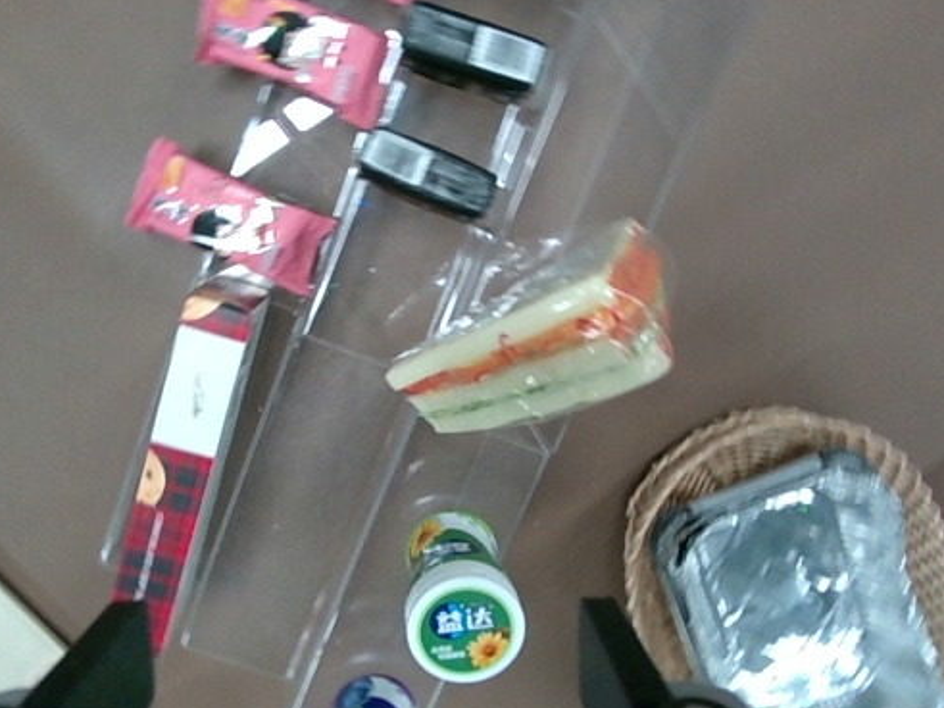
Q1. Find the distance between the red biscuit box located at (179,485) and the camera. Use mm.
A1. Its depth is about 445 mm.

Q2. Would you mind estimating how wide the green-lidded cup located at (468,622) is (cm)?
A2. About 5.1 cm, judging by the image.

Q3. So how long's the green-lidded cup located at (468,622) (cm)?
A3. I'd put the green-lidded cup located at (468,622) at 8.7 cm.

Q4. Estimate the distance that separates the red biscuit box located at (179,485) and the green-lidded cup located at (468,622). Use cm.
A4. It comes to 20.3 cm.

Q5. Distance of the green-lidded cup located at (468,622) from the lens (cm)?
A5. Maybe 33.7 cm.

